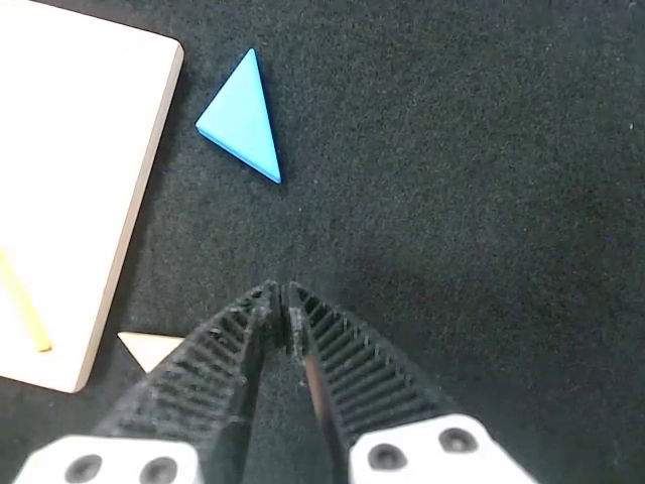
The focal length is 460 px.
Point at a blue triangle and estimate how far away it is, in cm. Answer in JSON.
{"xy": [234, 121], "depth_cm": 15.5}
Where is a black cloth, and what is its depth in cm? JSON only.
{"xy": [460, 199], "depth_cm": 16.4}
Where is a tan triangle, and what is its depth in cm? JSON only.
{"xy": [148, 348], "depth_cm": 14.6}
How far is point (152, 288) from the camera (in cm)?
15.4
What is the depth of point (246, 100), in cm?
15.6
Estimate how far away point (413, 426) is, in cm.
8.1
